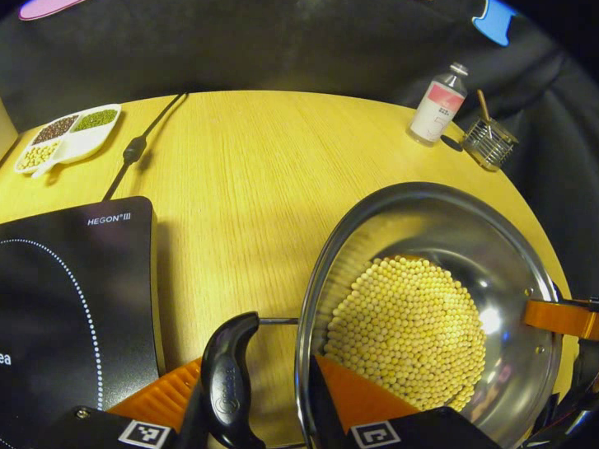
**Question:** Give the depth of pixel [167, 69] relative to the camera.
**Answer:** ~0.323m.

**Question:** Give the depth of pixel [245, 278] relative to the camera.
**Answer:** ~0.190m.

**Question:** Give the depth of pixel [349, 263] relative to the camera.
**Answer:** ~0.185m.

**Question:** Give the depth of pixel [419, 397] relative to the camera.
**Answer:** ~0.145m.

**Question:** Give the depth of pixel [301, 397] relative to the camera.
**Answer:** ~0.095m.

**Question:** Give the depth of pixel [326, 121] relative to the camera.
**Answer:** ~0.368m.

